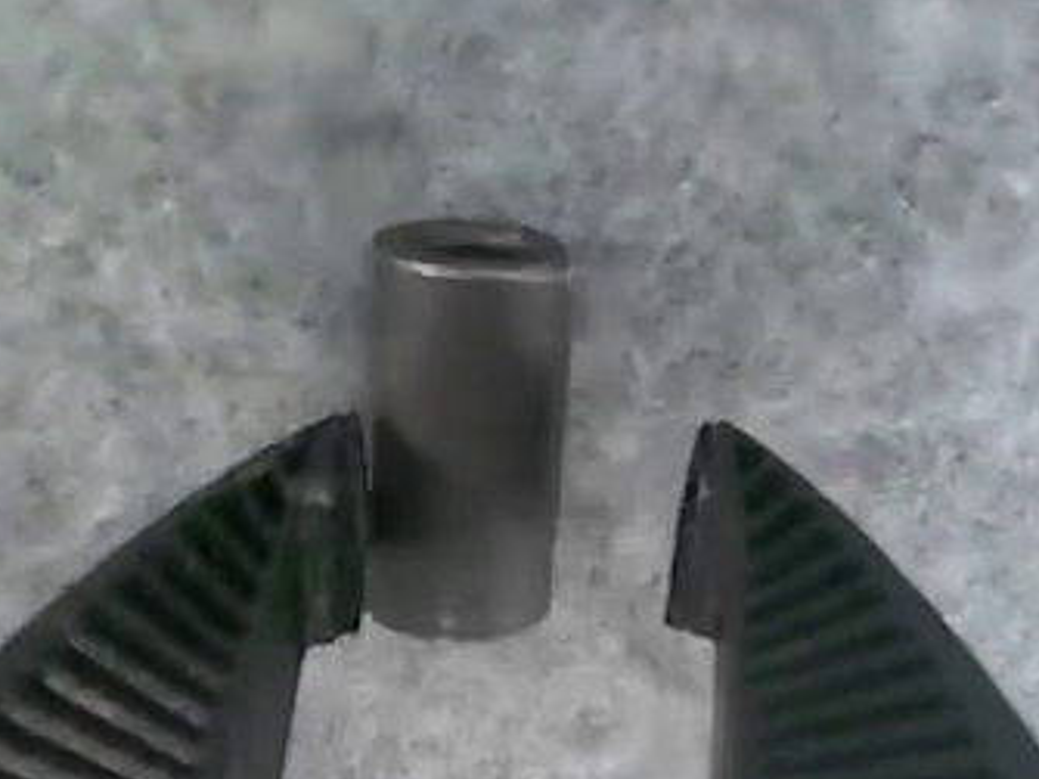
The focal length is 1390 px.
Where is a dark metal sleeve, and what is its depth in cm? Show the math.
Pixel: (466, 327)
Edge pixels: (369, 428), (561, 430)
Apparent size = √((561 − 369)² + (430 − 428)²) = 192 px
Actual size ≈ 1.7 cm
Distance from the camera = focal length × actual size / apparent size = 1390 × 1.7 / 192 = 12.3 cm
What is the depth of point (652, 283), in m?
0.135
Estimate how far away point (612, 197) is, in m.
0.132
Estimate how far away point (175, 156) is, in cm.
12.5
